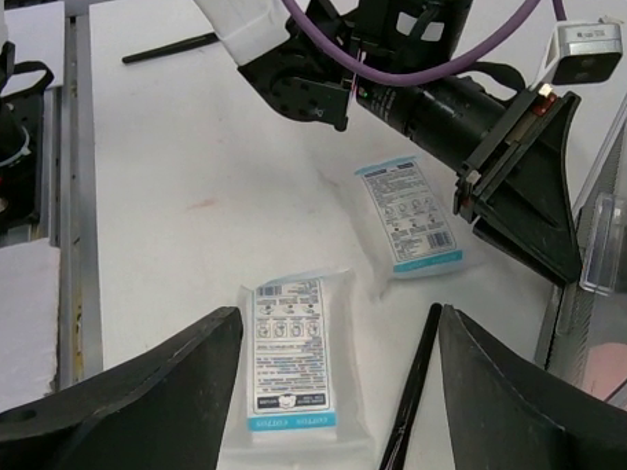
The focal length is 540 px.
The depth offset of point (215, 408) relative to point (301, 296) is -11.8 in.
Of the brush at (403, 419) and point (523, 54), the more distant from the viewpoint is point (523, 54).
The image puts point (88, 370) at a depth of 17.8 in.
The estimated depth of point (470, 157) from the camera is 12.6 in.
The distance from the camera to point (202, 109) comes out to 24.9 in.
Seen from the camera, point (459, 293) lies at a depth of 18.0 in.
